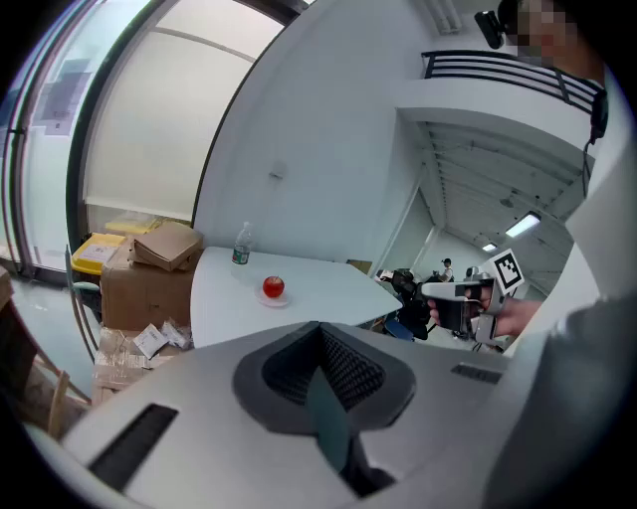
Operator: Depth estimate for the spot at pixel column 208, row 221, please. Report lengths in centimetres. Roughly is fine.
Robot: 65 cm
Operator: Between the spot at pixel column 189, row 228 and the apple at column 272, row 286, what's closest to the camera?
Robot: the apple at column 272, row 286
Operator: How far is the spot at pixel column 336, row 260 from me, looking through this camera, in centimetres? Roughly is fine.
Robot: 149 cm
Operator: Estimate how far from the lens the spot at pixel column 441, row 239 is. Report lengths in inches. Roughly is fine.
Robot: 179 in
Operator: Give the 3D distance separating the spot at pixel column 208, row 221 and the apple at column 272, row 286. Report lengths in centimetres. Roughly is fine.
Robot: 51 cm
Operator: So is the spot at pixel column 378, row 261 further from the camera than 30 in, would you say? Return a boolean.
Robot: true
